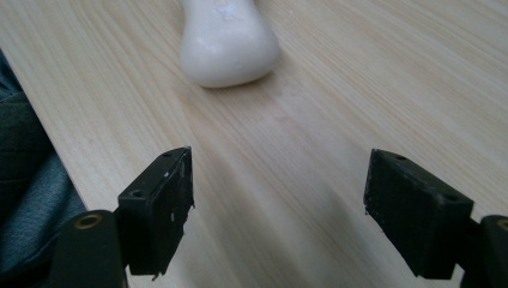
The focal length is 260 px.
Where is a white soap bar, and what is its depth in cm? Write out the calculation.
Location: (230, 45)
Endpoints: (182, 43), (277, 43)
Size in the image = 277 - 182 = 95 px
True size ≈ 4.7 cm
Distance = focal length * true size / size in the image = 260 * 4.7 / 95 = 12.9 cm
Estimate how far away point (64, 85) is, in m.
0.153
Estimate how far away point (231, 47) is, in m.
0.125
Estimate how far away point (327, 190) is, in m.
0.127
